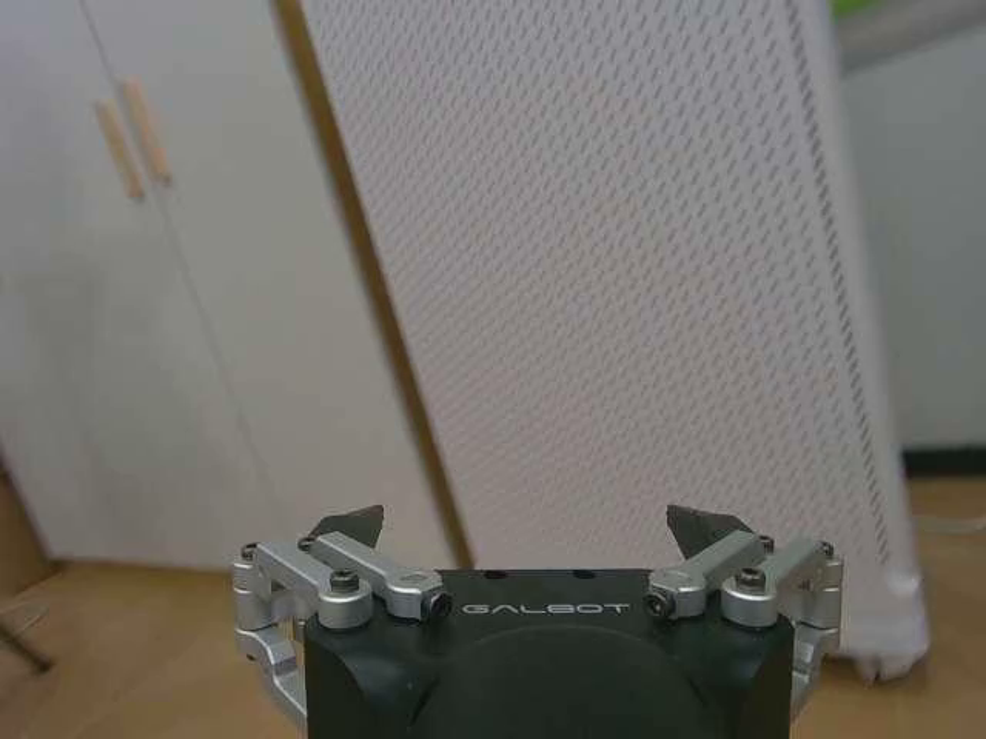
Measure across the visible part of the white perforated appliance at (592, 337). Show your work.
True size ≈ 50.8 cm
Endpoints: (412, 366), (867, 293)
Size in the image = √((867 - 412)² + (366 - 293)²) = 461 px
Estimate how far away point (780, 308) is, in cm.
55.3
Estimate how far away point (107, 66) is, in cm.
88.9
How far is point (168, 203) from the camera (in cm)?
92.2
